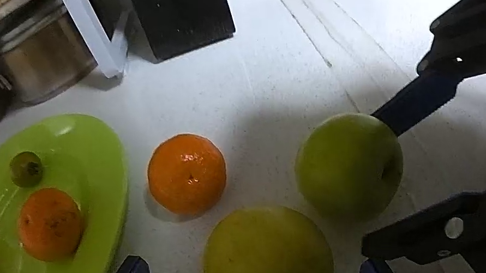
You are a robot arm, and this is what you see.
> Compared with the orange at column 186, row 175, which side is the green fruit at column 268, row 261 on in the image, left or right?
right
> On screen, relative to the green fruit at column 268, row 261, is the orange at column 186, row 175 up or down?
up
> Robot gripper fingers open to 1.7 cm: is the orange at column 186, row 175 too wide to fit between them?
Yes
